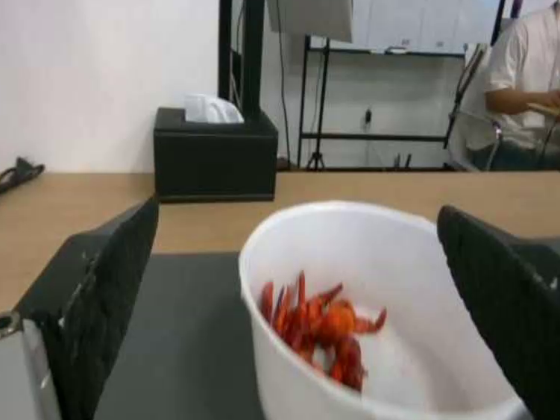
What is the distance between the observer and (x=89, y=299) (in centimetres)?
8.3

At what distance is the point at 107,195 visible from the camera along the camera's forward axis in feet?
2.009

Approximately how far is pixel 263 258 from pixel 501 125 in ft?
6.627

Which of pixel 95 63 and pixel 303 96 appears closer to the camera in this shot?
pixel 95 63

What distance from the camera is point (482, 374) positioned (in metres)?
0.294

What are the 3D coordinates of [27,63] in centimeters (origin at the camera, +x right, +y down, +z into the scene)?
(-43.2, -18.8, 60.5)

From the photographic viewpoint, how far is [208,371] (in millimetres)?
337

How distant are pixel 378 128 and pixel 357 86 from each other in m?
0.365

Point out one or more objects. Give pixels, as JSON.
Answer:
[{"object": "bowl", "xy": [359, 336]}]

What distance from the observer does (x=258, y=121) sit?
66.5 cm

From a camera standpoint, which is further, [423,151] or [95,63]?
[423,151]

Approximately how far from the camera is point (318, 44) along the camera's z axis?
2.817 metres

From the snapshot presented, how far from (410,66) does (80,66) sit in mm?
2996

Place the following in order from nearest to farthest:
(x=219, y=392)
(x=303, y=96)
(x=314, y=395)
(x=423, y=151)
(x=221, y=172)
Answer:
(x=314, y=395) < (x=219, y=392) < (x=221, y=172) < (x=303, y=96) < (x=423, y=151)

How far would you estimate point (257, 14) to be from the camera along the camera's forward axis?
78.5 cm

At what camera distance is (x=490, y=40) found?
3105 millimetres

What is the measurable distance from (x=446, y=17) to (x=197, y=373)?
3.235 metres

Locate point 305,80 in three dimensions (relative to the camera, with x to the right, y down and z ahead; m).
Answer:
(0.184, -0.720, 2.708)
